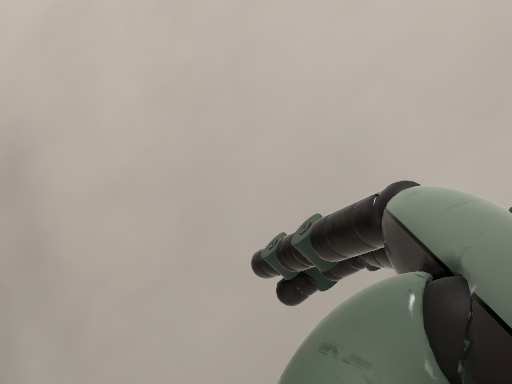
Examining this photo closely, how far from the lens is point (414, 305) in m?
0.074

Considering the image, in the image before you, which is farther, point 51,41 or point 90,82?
point 51,41

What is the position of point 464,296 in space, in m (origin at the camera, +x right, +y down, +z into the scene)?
(0.031, 0.016, 0.073)

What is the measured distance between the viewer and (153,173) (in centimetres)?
70.4

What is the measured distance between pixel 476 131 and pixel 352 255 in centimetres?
44.0

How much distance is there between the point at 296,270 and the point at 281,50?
54.2cm

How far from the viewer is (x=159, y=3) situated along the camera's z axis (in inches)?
31.29

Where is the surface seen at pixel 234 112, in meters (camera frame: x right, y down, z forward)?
(-0.029, -0.109, 0.668)

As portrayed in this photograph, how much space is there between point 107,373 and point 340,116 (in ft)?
1.483

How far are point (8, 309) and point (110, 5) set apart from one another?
534 millimetres

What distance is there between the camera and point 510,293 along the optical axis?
0.066m

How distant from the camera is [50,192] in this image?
79.1cm

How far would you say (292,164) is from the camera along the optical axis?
60.7 cm

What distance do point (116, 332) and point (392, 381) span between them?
0.644 meters

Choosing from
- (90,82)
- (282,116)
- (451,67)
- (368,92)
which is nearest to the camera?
(451,67)

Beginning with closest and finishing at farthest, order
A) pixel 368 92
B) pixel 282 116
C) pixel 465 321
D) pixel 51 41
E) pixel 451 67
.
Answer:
pixel 465 321 → pixel 451 67 → pixel 368 92 → pixel 282 116 → pixel 51 41

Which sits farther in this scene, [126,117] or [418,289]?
[126,117]

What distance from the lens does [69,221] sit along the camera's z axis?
75.5 centimetres

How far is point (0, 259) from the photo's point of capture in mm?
802

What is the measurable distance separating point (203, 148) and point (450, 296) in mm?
615

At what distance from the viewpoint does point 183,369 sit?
1.965ft

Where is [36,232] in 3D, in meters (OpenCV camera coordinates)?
(-0.352, 0.065, 0.781)

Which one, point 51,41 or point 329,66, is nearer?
point 329,66
